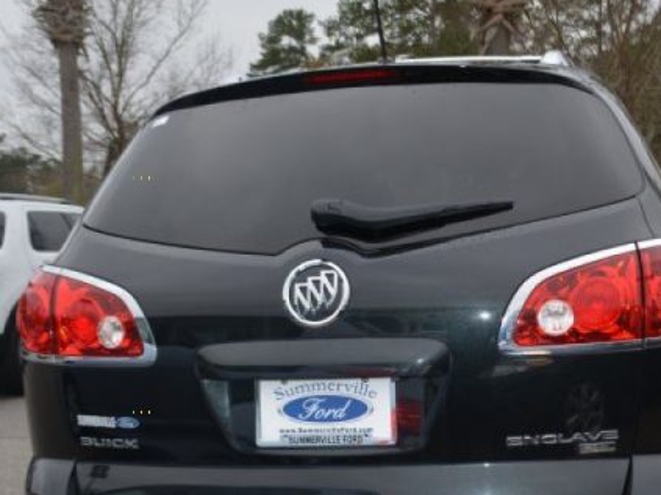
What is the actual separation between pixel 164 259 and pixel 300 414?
52 cm

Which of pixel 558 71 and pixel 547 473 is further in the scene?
pixel 558 71

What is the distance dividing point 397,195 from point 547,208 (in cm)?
35

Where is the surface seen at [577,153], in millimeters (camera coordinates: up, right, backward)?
(226, 590, -2333)

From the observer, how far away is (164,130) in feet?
9.08

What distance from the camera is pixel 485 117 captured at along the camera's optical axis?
8.03ft

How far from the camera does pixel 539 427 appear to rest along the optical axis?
2080mm

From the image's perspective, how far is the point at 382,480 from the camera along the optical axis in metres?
2.11

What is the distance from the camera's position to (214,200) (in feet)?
8.16

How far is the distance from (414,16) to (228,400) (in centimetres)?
3126

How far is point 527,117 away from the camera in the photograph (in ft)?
7.97

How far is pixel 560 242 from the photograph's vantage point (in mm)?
2148

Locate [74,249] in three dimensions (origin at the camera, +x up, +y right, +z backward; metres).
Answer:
(-0.01, -0.64, -2.59)

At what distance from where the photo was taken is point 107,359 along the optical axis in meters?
2.40

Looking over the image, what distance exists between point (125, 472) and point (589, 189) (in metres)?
1.27

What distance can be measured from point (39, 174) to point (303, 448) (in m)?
23.2

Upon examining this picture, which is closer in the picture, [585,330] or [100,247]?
[585,330]

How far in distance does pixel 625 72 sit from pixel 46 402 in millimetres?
14899

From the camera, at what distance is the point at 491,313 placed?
2.12m

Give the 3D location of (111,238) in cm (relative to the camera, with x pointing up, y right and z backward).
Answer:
(2, -54, -254)

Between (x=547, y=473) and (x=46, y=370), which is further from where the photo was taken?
(x=46, y=370)
